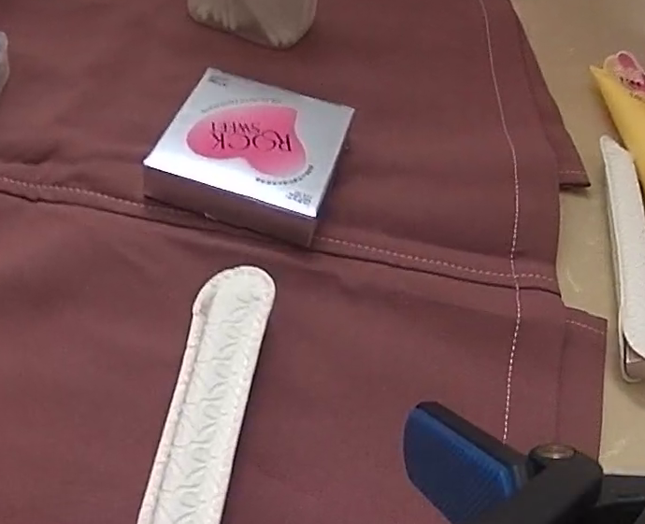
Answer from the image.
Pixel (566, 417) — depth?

~23.2 cm.

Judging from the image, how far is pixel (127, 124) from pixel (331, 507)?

~17.4 cm.

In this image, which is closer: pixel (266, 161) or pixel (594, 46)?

Pixel (266, 161).

